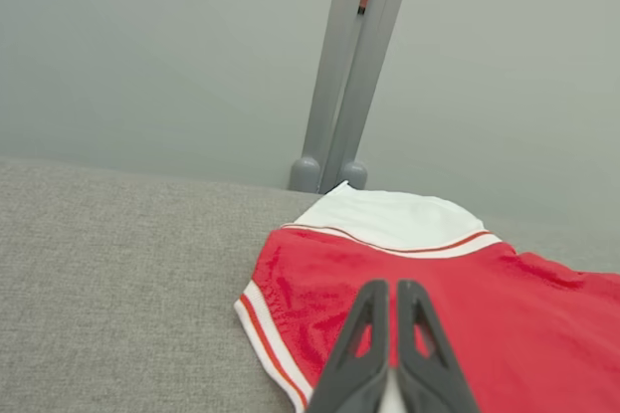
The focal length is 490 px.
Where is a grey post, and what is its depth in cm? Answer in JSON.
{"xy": [355, 46], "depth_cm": 58.9}
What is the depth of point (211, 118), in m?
0.605
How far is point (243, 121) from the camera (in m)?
0.618
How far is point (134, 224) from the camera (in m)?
0.283
